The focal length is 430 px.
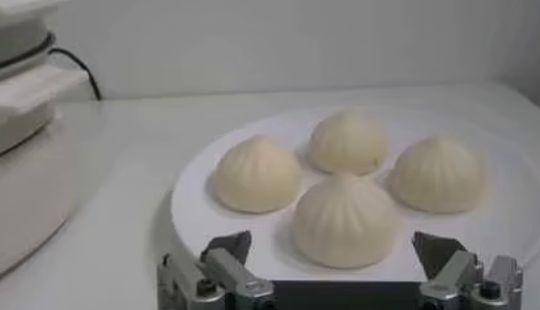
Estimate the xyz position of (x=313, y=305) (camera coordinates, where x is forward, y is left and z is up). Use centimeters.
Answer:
(15.2, -1.6, -5.3)

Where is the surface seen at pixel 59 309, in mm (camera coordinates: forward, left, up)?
(303, 139, -102)

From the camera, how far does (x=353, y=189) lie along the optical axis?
305mm

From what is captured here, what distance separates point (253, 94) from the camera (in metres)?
0.658

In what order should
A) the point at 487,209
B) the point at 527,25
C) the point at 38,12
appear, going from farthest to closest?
1. the point at 527,25
2. the point at 487,209
3. the point at 38,12

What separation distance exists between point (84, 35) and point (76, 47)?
0.023m

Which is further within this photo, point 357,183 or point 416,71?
point 416,71

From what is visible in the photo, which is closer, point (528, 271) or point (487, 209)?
point (528, 271)

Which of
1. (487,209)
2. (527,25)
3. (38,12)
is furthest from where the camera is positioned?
(527,25)

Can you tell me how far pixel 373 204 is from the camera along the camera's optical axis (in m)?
0.301

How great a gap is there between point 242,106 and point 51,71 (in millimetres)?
312

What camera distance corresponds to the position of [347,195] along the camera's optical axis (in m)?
0.302

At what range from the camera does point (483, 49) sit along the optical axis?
0.596m

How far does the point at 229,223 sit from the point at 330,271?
9.5 cm

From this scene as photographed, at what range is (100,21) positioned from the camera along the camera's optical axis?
24.94 inches

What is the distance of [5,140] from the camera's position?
318 mm

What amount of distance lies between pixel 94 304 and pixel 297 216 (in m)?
0.149

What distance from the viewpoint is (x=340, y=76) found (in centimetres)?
63.4

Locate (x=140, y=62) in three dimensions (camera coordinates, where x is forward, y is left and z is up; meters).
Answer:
(0.655, 0.191, 0.139)

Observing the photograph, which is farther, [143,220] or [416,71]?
[416,71]

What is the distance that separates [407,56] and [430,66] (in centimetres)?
3.9

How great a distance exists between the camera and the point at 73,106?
665mm

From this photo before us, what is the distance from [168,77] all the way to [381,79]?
0.323m
